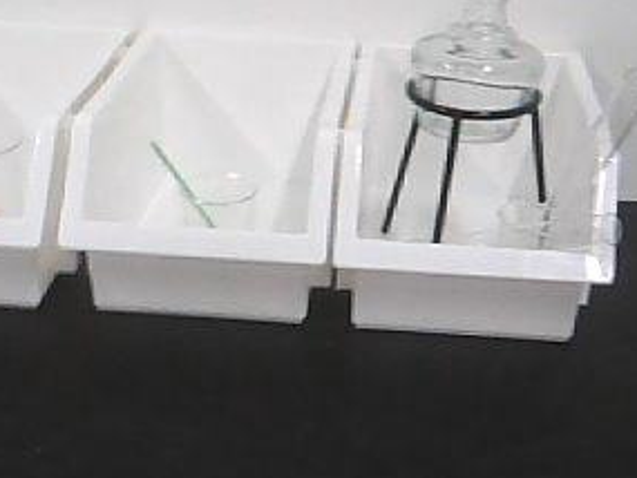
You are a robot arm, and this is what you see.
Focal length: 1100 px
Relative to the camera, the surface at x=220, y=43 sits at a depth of 78.4 cm.
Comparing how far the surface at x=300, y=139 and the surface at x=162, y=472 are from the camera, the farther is the surface at x=300, y=139.
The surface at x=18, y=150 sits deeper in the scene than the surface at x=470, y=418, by 12.7 cm.
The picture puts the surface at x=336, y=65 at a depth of 74.7 cm.
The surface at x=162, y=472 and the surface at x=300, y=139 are 34.4 cm apart.
